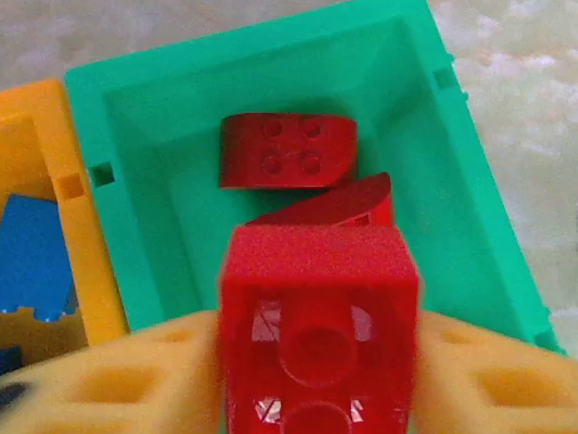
Compared with the red brick seen at column 316, row 290, the green bin seen at column 488, row 215 sits to the right in the photo.
Pushing the green bin seen at column 488, row 215 to the red brick seen at column 316, row 290 moves it, in depth from the camera, closer
